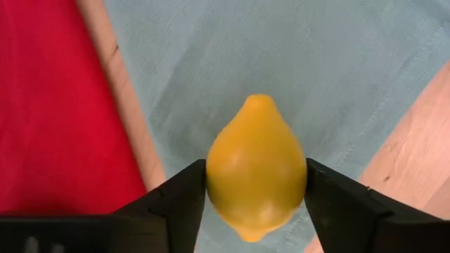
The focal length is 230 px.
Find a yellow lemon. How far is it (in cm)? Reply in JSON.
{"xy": [256, 140], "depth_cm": 8.6}
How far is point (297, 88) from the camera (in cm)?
11.1
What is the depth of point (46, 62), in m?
0.110
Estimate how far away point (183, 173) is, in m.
0.084
